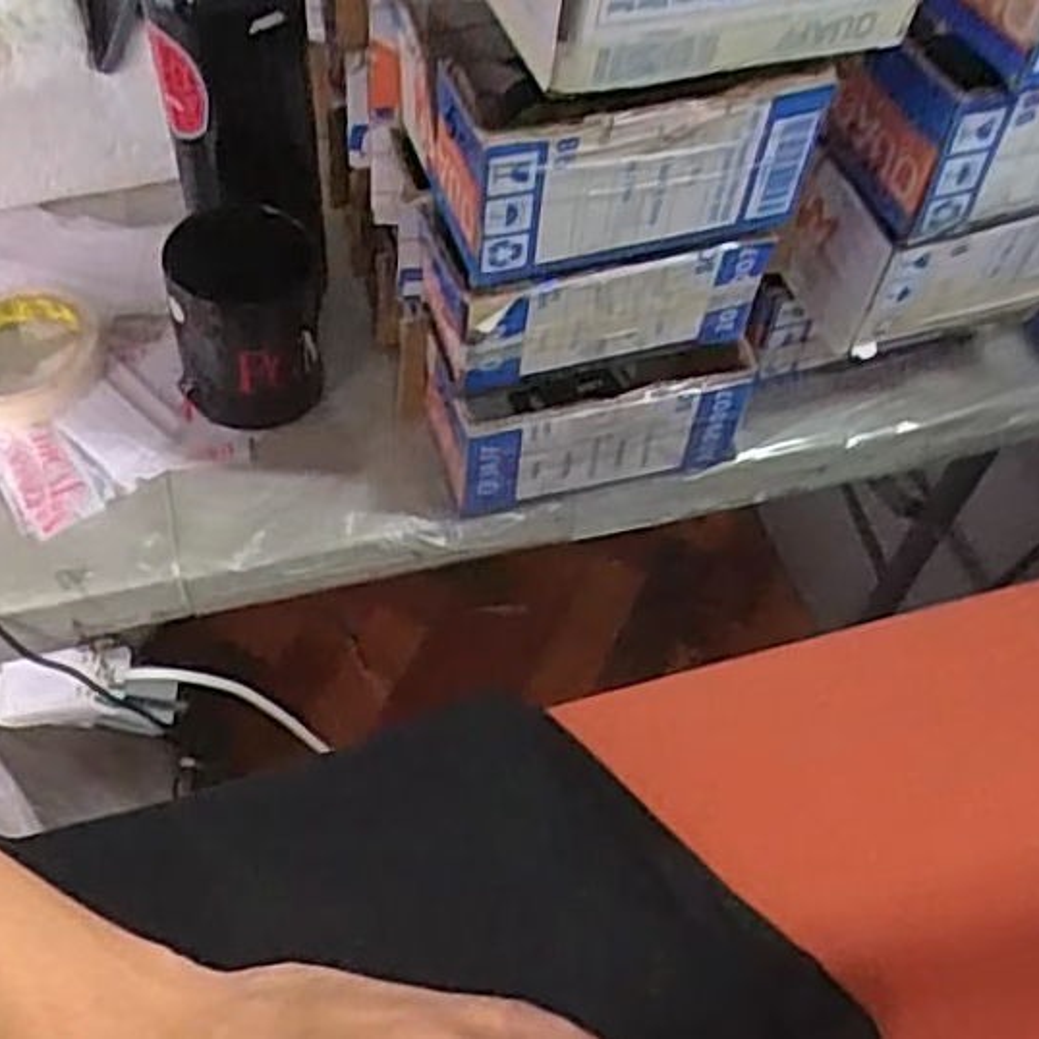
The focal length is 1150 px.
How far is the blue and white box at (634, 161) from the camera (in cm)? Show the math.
Opposite edges: (429, 174), (802, 179)
True size ≈ 15.5 cm
Apparent size = sqrt((802 - 429)^2 + (179 - 174)^2) = 373 px
Depth = focal length * true size / apparent size = 1150 * 15.5 / 373 = 47.8 cm
